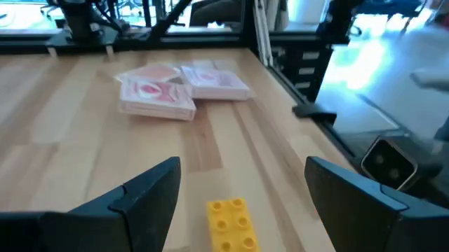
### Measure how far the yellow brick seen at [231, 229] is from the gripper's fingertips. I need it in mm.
77

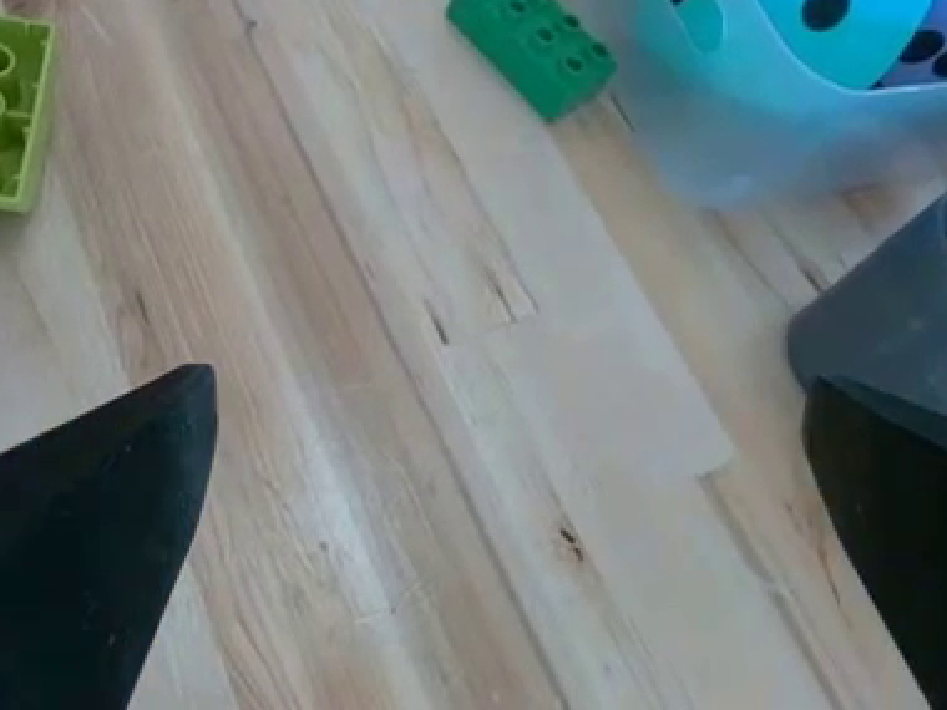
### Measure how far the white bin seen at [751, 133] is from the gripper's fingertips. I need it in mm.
212

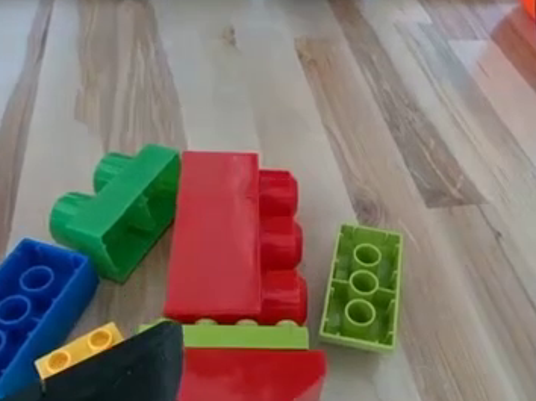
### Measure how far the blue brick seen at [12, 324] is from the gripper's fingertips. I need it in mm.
152

